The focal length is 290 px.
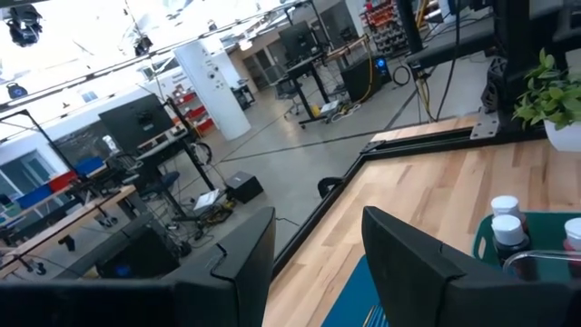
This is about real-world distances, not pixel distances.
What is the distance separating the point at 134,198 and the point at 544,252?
3.210 meters

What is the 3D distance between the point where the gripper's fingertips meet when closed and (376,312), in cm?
37.5

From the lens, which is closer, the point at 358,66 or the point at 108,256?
the point at 108,256

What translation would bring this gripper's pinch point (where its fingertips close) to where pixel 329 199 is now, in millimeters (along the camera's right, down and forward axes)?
(80, 64, 629)

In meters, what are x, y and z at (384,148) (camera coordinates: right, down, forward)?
(0.268, -0.052, 0.865)

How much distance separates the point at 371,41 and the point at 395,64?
63.4cm

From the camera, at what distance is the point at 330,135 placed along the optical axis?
13.641 ft

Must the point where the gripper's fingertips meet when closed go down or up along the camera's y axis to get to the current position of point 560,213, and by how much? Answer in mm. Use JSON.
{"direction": "down", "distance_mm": 36}

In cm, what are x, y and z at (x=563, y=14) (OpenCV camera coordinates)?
(79.2, -44.3, 85.7)

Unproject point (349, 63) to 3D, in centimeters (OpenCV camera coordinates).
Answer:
(100.6, -185.6, 529.1)

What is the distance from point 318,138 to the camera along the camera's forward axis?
432.8cm

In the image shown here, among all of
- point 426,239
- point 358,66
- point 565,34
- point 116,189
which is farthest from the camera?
point 358,66

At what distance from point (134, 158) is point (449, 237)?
3.445 m

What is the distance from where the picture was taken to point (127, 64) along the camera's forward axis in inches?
187.55

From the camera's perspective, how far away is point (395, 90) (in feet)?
15.281

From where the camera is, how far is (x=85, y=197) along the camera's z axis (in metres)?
3.093

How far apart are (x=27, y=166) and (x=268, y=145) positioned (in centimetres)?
344.1

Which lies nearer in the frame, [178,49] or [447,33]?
[447,33]

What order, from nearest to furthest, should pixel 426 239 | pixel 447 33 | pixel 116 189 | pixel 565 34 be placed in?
pixel 426 239 → pixel 565 34 → pixel 447 33 → pixel 116 189

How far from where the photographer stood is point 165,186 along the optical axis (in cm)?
331.6

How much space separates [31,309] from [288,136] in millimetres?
5029

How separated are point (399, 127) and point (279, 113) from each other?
10.670 ft

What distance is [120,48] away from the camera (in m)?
4.668

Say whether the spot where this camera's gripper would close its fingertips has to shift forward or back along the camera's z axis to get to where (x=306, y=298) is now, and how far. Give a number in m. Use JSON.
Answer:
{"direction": "forward", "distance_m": 0.397}

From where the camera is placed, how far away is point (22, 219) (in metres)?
3.748

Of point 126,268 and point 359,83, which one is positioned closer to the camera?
point 126,268

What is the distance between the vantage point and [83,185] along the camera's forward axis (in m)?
3.072
